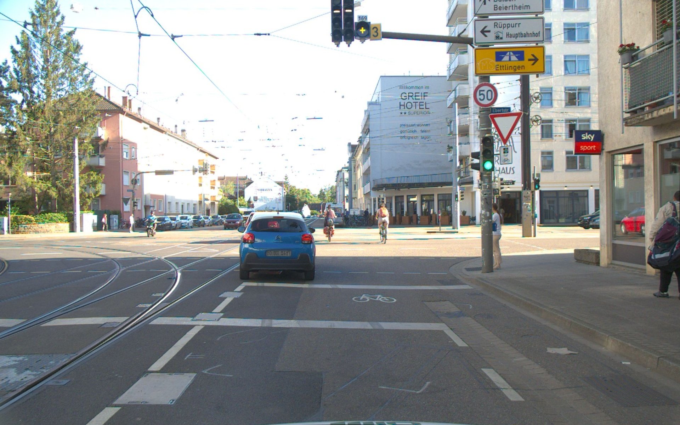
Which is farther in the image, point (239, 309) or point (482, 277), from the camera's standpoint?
point (482, 277)

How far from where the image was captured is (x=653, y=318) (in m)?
7.31

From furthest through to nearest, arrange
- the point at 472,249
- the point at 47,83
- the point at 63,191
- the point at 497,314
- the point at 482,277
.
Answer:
the point at 63,191
the point at 47,83
the point at 472,249
the point at 482,277
the point at 497,314

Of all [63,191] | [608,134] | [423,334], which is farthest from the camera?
[63,191]

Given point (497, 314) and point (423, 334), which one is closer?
point (423, 334)

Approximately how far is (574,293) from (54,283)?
35.3ft

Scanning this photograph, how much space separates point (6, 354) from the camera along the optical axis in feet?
20.5

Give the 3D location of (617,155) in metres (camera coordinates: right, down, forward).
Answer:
(6.44, -1.21, 13.55)

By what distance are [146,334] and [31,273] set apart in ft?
31.7

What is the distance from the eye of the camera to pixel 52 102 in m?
48.4

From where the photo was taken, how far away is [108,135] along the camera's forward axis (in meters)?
60.5

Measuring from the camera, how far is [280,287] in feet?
38.6

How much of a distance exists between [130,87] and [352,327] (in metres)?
14.1

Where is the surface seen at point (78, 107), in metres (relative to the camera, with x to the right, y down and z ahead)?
(-23.38, -8.43, 50.01)

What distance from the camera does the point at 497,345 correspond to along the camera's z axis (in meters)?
7.01

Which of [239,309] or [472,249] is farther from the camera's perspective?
[472,249]

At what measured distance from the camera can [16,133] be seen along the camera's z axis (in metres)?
52.5

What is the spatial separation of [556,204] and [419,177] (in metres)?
16.3

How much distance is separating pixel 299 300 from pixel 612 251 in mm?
7925

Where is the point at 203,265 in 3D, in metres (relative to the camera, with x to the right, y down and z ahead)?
(-4.11, 1.55, 16.50)

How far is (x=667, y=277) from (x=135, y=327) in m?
7.84

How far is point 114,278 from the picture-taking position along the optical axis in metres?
13.4

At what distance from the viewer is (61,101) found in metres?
51.2
